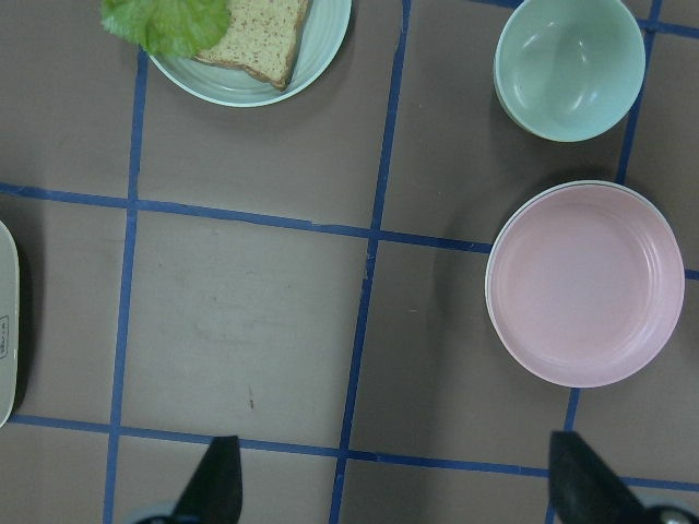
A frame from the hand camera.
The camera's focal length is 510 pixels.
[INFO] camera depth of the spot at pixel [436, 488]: 22.0 inches
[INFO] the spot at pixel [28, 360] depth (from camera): 20.5 inches
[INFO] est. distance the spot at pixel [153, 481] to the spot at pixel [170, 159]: 13.5 inches
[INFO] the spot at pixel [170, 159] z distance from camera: 19.7 inches
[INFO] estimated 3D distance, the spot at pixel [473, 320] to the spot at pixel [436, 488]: 7.6 inches
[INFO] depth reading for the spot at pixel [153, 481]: 21.5 inches
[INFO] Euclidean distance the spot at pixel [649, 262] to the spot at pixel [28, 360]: 25.5 inches
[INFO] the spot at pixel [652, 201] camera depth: 20.7 inches
